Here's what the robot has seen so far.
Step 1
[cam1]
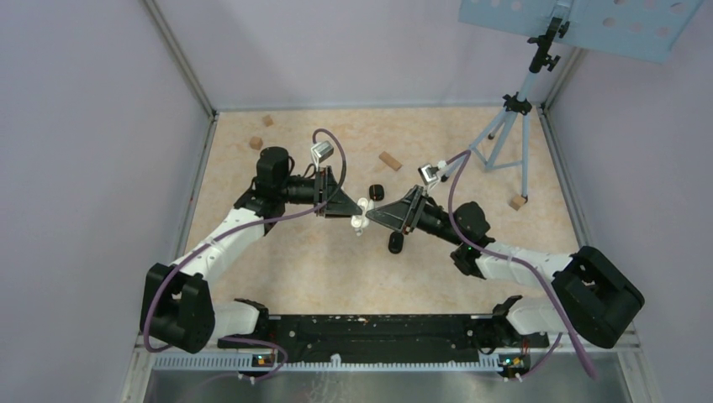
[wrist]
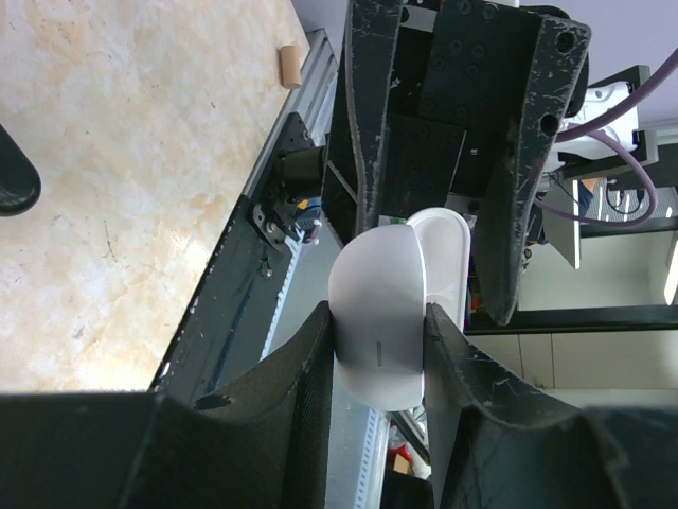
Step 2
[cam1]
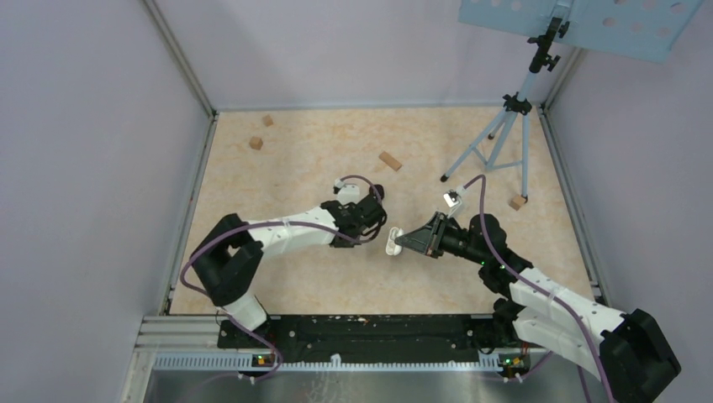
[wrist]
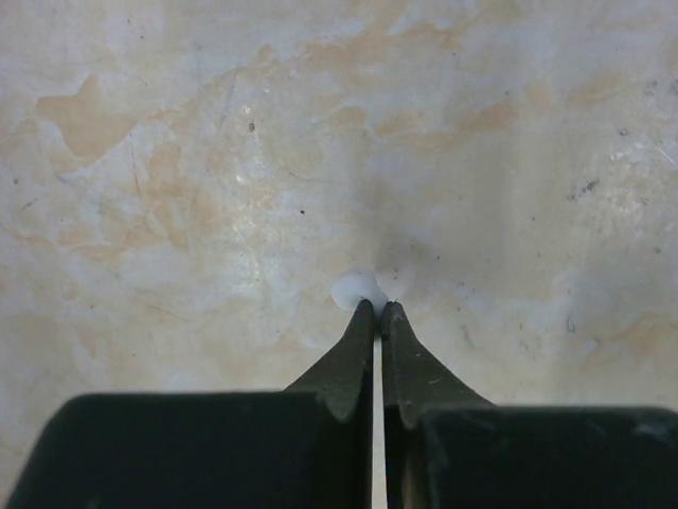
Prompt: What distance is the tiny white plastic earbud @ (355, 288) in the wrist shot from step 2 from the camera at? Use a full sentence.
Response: As far as I can tell, the tiny white plastic earbud @ (355, 288) in the wrist shot from step 2 is 0.18 m from the camera.

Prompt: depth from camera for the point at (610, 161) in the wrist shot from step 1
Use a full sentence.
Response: The range from the camera to the point at (610, 161) in the wrist shot from step 1 is 0.43 m.

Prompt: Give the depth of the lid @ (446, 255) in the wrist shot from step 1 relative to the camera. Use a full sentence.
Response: The estimated depth of the lid @ (446, 255) in the wrist shot from step 1 from the camera is 0.15 m.

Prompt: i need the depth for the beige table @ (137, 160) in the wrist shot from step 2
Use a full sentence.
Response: The beige table @ (137, 160) in the wrist shot from step 2 sits 0.19 m from the camera.

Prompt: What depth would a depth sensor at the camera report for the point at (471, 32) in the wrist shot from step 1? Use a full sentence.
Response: The depth of the point at (471, 32) in the wrist shot from step 1 is 0.18 m.

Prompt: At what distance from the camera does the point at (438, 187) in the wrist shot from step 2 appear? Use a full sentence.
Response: The point at (438, 187) in the wrist shot from step 2 has a depth from the camera of 0.16 m.

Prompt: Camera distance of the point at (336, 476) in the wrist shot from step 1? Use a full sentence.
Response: The point at (336, 476) in the wrist shot from step 1 has a depth from the camera of 0.66 m.

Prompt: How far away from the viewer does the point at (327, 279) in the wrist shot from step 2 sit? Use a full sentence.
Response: In camera coordinates, the point at (327, 279) in the wrist shot from step 2 has a depth of 0.19 m.

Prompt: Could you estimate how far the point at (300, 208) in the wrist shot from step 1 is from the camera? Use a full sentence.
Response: The camera sees the point at (300, 208) in the wrist shot from step 1 at a depth of 0.61 m.

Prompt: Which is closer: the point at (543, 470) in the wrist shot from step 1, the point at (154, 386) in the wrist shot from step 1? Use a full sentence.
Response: Out of the point at (543, 470) in the wrist shot from step 1 and the point at (154, 386) in the wrist shot from step 1, closest to the camera is the point at (543, 470) in the wrist shot from step 1.

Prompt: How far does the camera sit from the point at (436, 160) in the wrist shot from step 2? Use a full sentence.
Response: Seen from the camera, the point at (436, 160) in the wrist shot from step 2 lies at a depth of 0.16 m.

